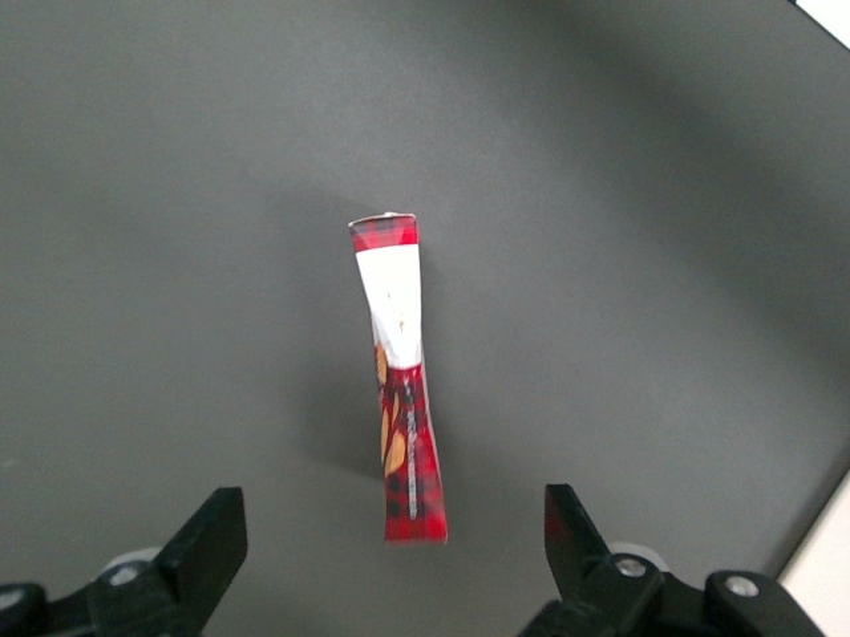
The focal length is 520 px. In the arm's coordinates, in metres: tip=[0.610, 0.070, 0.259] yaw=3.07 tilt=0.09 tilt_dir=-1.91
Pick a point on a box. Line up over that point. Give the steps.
Box: at (401, 385)
Going straight down, the gripper lands at: (402, 390)
Offset right in the picture ~ 0.000 m
Offset up in the picture ~ 0.003 m
Picture right, in the arm's axes = (cos(yaw), sin(yaw)) = (cos(3.07), sin(3.07)) = (-0.997, 0.072)
Picture up, in the arm's axes = (-sin(yaw), cos(yaw)) = (-0.072, -0.997)
Move = offset right * picture right + offset up * picture up = 0.000 * (-0.997, 0.072) + 0.003 * (-0.072, -0.997) = (0.000, -0.003) m
Target = tip + move = (0.610, 0.070) + (0.000, -0.003) = (0.610, 0.067) m
Distance to move = sqrt(0.000**2 + (-0.003)**2) = 0.003 m
Lined up before the move (within 0.02 m)? 0.003 < 0.02, so yes
